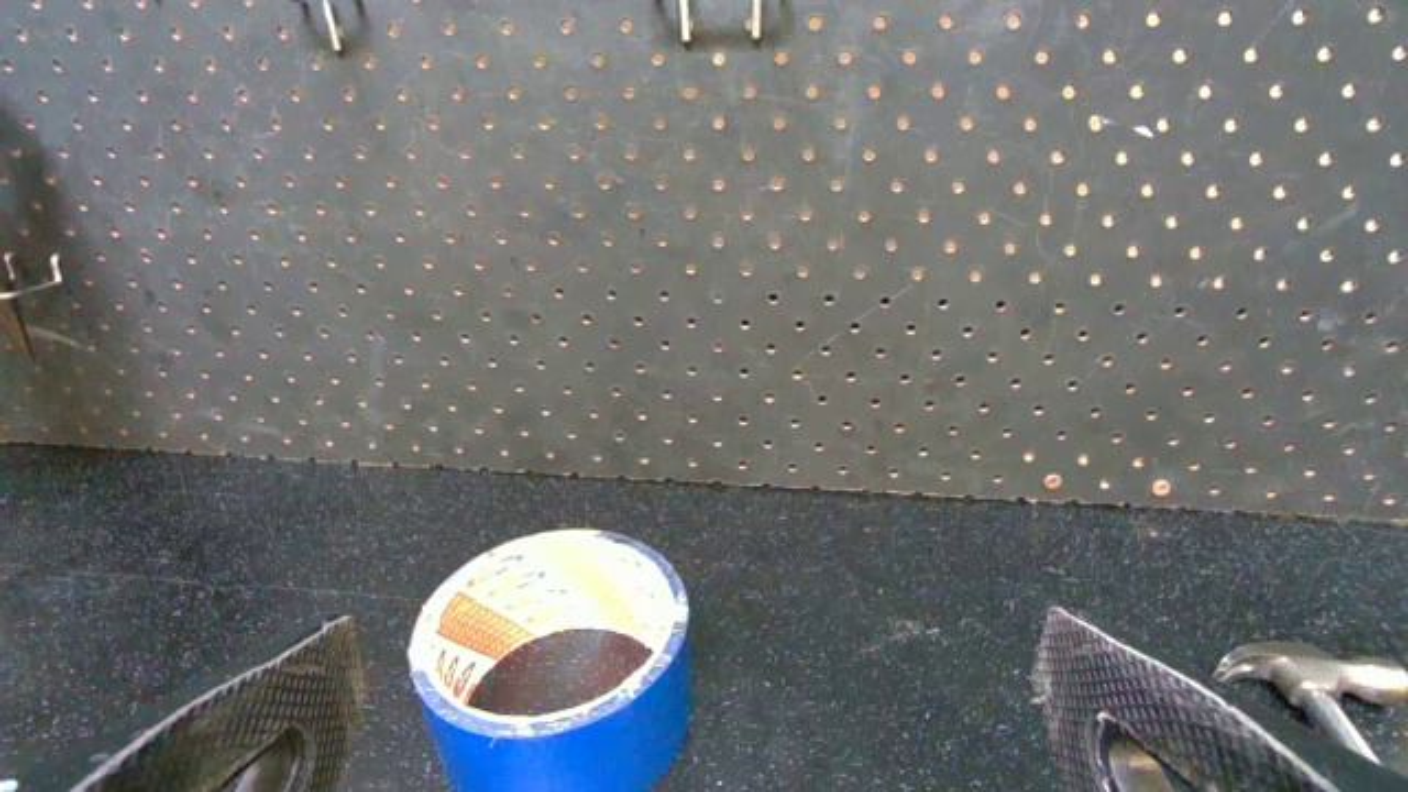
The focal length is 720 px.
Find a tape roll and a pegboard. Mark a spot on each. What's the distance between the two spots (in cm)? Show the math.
Tape roll: pixel (551, 639), depth ≈ 29.1 cm
Pegboard: pixel (947, 249), depth ≈ 31.4 cm
Offset in the image plane ≈ 23.4 cm
Depth offset = 31.4 − 29.1 = 2.3 cm
Distance = √(offset in the image plane² + depth offset²) = √(23.4² + 2.3²) = 23.5 cm
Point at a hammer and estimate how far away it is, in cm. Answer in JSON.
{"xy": [1312, 678], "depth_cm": 25.8}
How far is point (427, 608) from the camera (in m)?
0.241
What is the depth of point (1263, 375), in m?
0.320
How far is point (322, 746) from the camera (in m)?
0.087
